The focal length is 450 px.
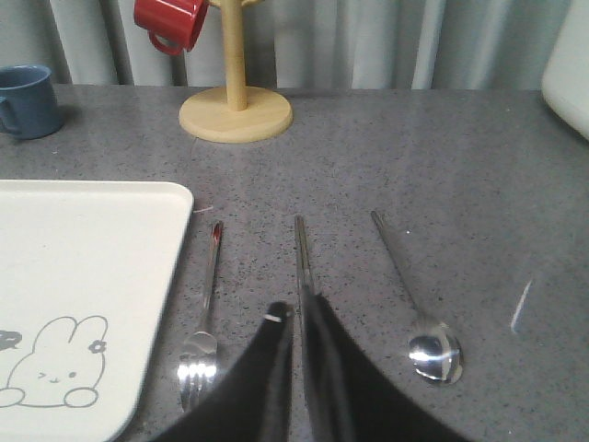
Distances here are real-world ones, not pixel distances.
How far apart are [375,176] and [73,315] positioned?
321mm

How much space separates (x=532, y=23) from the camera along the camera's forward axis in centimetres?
66.2

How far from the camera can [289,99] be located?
0.649 meters

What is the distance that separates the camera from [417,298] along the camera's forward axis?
1.172 ft

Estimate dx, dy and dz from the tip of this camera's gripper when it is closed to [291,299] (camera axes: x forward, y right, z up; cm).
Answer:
(24.0, -0.3, -3.8)

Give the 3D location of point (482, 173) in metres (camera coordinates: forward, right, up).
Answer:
(0.504, 0.211, 0.041)

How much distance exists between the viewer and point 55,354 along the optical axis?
313 mm

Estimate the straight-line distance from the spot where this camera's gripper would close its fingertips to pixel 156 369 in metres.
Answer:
0.224

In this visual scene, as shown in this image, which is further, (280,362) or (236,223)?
(236,223)

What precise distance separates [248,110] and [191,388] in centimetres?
38.9

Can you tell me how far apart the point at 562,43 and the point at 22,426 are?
665 mm

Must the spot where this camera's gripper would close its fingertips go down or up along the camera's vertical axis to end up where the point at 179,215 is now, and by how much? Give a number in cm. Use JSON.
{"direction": "up", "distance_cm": 2.8}

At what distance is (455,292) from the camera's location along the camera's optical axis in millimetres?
365

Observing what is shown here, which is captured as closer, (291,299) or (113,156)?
(291,299)

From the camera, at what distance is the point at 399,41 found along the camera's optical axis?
66.4 cm

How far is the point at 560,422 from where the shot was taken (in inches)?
11.07

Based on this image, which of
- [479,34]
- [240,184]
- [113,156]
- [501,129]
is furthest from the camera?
[479,34]

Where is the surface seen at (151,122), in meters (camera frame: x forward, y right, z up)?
(0.586, -0.181, 0.113)

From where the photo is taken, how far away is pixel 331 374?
8.9cm

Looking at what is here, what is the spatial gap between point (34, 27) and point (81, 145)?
0.256m

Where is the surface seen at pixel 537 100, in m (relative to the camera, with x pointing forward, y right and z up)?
(0.659, 0.355, 0.158)

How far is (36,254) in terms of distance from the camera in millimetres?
389

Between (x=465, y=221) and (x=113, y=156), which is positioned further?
(x=113, y=156)

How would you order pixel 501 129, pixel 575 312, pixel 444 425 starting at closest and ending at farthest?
pixel 444 425 → pixel 575 312 → pixel 501 129

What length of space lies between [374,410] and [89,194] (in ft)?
1.461

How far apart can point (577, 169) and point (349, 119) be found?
271mm

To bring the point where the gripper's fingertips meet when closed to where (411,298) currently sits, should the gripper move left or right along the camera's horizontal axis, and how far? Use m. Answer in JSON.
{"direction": "right", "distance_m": 0.092}
